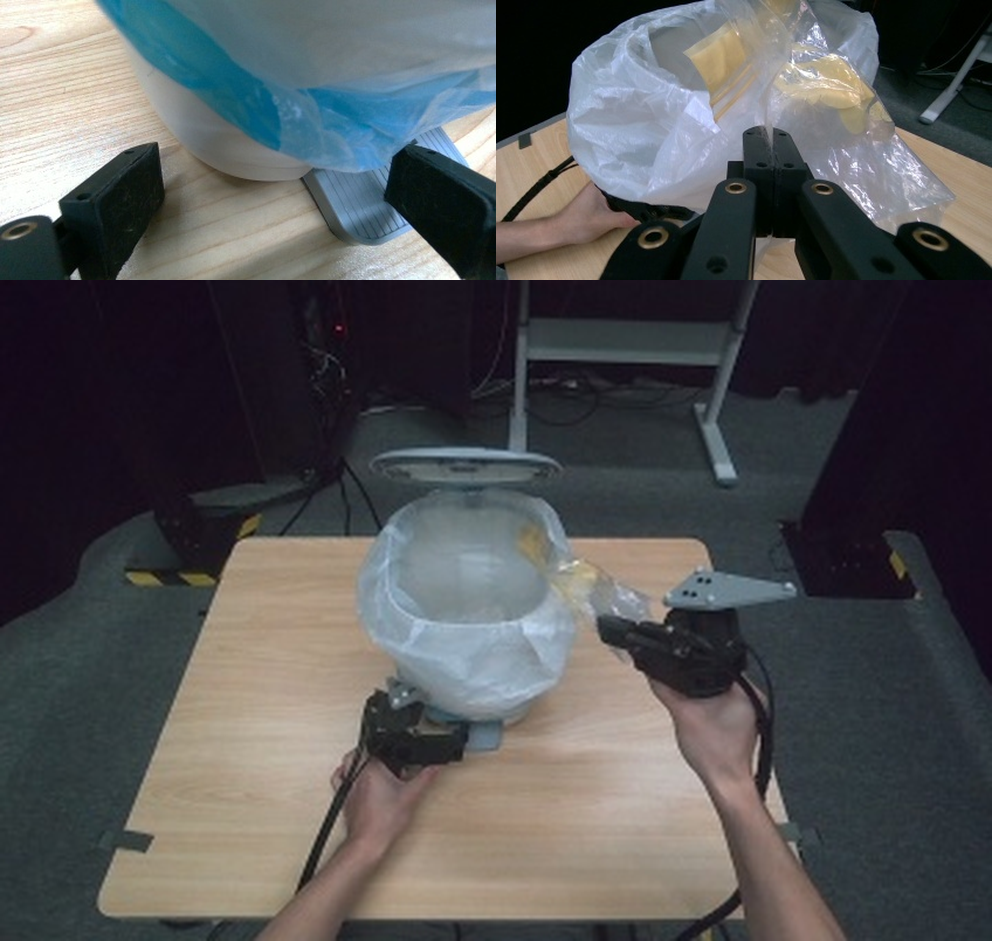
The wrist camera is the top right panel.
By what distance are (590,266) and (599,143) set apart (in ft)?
0.820

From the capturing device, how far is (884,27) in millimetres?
1657

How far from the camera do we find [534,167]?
454 millimetres

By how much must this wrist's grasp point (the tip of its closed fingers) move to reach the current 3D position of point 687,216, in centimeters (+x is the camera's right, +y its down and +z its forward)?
(-8.4, 9.6, 22.6)

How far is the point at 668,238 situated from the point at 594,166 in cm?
13.1

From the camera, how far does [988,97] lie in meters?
1.505

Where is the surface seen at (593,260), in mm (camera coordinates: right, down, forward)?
(-197, 160, 332)

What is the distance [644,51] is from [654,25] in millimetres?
42

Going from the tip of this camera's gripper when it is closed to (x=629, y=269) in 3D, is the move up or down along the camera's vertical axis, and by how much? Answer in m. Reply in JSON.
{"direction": "down", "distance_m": 0.019}

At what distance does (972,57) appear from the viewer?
134.6 cm

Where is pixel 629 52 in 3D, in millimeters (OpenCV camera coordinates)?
(-97, -74, 217)

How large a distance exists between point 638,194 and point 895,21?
1.867m

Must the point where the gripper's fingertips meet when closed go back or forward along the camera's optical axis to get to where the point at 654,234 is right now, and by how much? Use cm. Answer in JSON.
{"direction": "back", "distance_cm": 5.3}

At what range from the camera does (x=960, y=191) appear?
1.231 ft

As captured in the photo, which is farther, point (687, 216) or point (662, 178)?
point (687, 216)

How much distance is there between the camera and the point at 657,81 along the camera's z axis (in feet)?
0.590

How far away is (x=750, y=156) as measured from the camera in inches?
3.43

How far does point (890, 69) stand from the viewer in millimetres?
1769

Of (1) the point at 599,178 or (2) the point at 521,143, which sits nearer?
(1) the point at 599,178

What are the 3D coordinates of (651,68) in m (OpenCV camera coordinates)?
(-0.073, -0.056, 0.199)

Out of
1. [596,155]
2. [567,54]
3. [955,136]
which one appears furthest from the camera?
[955,136]

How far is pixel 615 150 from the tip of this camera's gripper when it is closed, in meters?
0.108

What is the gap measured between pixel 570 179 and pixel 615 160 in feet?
1.140

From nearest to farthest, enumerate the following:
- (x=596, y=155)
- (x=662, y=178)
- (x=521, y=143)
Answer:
(x=662, y=178), (x=596, y=155), (x=521, y=143)

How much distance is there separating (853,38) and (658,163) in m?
0.184

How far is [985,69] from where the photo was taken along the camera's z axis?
1.551m

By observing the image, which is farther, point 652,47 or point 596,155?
point 652,47
